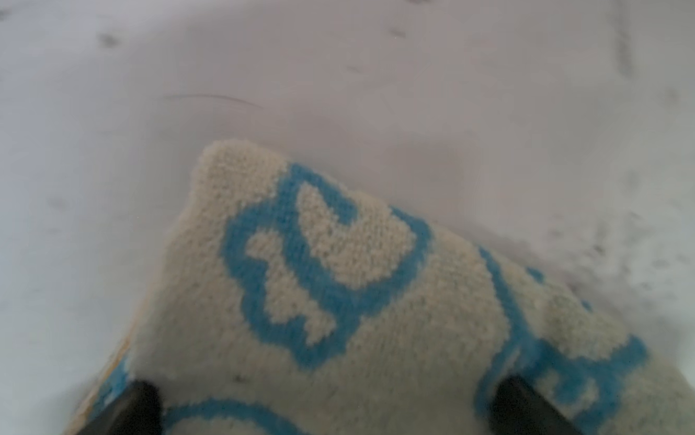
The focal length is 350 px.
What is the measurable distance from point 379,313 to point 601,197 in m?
0.066

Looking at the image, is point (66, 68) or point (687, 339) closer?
point (66, 68)

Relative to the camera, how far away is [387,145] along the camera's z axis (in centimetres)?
9.1

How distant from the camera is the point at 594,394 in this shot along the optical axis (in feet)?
0.319

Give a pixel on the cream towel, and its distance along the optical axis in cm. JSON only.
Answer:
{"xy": [344, 315], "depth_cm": 9.1}

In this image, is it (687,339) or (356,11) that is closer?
(356,11)

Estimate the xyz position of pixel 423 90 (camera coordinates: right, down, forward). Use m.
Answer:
(0.019, -0.030, 0.089)

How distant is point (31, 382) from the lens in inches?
3.89

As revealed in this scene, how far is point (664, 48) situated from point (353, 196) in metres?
0.085

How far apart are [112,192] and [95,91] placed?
0.080 feet

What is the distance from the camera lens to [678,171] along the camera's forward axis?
0.097 metres

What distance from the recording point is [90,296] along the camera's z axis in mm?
94

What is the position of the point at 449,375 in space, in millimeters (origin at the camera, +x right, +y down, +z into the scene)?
(26, 37, 95)

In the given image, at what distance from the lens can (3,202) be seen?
0.087 metres

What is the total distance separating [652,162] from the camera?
9.6cm

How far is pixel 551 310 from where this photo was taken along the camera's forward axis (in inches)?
3.73

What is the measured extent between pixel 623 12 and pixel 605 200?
0.044 m
